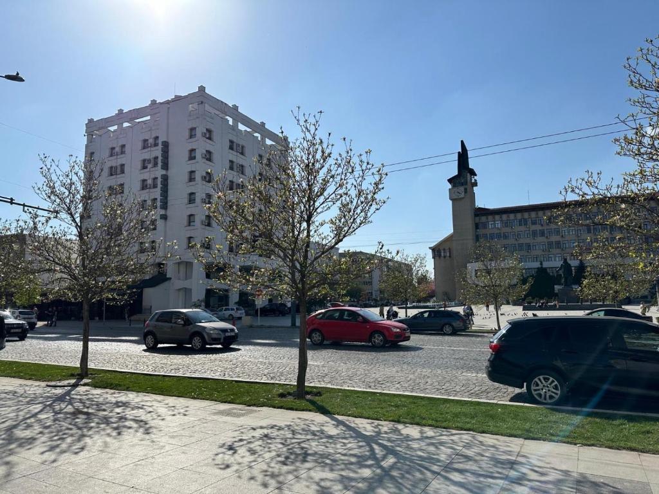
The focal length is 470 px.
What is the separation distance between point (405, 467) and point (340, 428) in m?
1.79

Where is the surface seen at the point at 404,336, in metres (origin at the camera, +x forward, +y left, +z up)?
(18.27, -2.91, -3.47)

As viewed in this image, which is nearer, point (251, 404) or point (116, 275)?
point (251, 404)

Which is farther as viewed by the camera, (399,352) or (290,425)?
(399,352)

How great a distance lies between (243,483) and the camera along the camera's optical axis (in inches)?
180

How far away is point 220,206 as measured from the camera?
8.73 meters

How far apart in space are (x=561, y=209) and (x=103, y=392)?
31.6ft

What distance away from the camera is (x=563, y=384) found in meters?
8.07

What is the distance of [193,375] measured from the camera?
11727 millimetres

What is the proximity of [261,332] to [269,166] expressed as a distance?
70.9 feet

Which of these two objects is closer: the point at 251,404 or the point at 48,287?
the point at 251,404

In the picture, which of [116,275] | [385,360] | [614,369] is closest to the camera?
[614,369]

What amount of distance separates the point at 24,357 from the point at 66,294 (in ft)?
23.6

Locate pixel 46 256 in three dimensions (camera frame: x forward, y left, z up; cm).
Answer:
(1100, 662, -22)

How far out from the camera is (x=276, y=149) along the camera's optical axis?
360 inches

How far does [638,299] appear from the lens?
227 ft

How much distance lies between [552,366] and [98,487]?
7.15 metres

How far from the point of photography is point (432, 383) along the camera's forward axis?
33.7 ft

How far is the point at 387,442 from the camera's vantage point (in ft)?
19.3

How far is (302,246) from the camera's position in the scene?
862 centimetres

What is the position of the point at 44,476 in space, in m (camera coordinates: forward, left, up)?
(4.74, 2.87, -2.32)

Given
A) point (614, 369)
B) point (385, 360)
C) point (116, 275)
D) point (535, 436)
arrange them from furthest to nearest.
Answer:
point (385, 360) > point (116, 275) > point (614, 369) > point (535, 436)

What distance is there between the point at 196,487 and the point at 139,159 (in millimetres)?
56400
